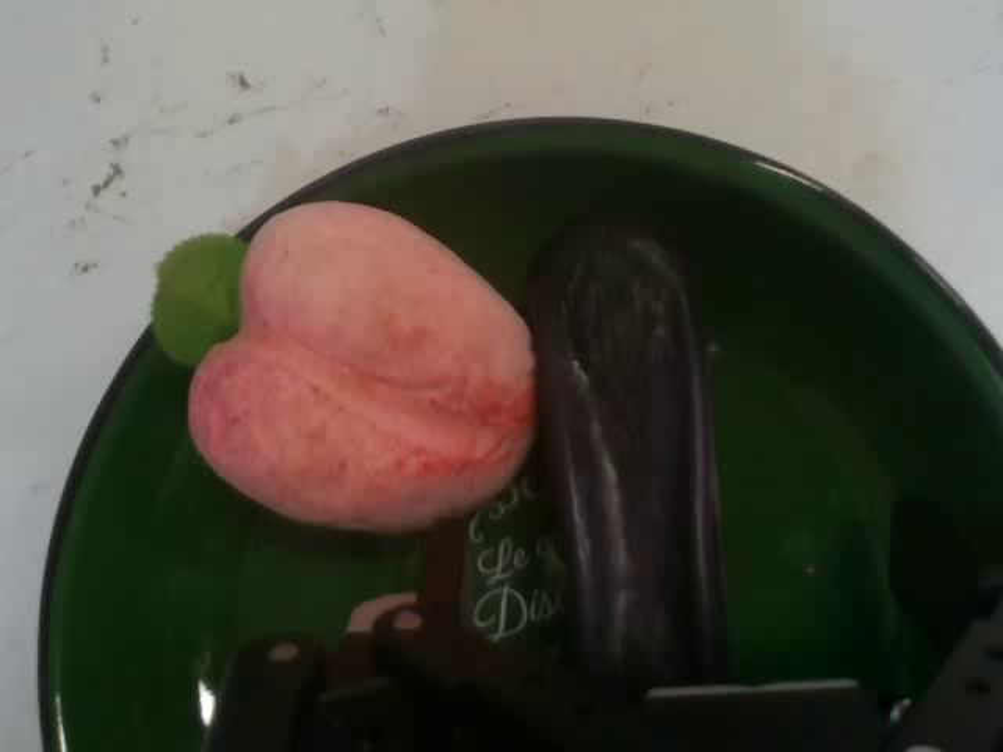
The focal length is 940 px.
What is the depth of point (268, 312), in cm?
19.1
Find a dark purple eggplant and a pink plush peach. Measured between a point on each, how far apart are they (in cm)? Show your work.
Dark purple eggplant: pixel (618, 340), depth ≈ 19.9 cm
Pink plush peach: pixel (364, 403), depth ≈ 18.7 cm
Difference across the image ≈ 5.3 cm
Depth difference = 19.9 - 18.7 = 1.2 cm
Total distance = √(difference across the image² + depth difference²) = √(5.3² + 1.2²) = 5.4 cm
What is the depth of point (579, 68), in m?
0.257
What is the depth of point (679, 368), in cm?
19.6
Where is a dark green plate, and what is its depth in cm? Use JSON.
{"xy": [858, 392], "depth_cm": 21.6}
